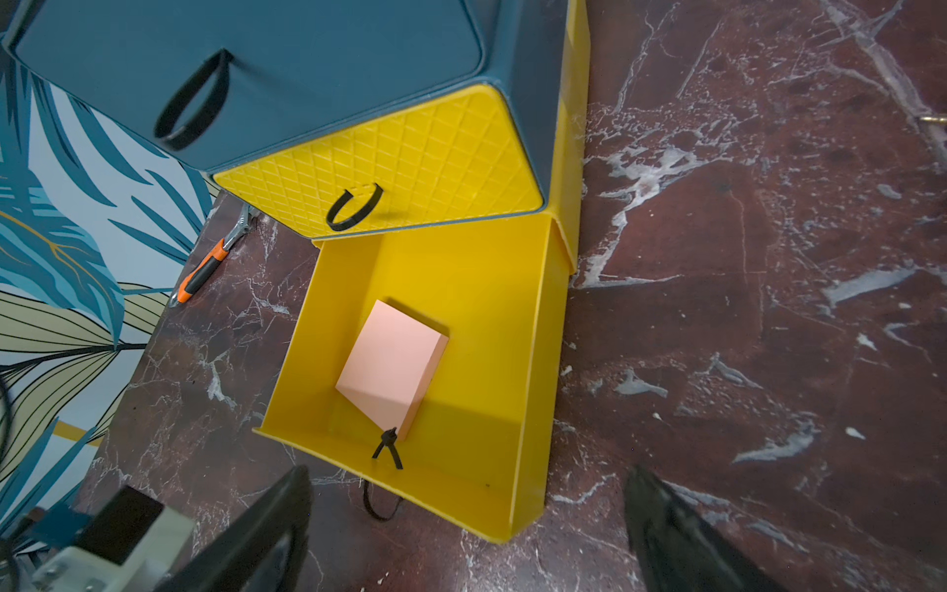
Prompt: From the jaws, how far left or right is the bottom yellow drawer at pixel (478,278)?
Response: 8 millimetres to the right

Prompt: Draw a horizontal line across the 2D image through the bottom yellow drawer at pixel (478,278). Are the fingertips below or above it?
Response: below

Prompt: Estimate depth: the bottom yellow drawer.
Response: 259 millimetres

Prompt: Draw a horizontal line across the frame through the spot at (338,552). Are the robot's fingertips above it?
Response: yes

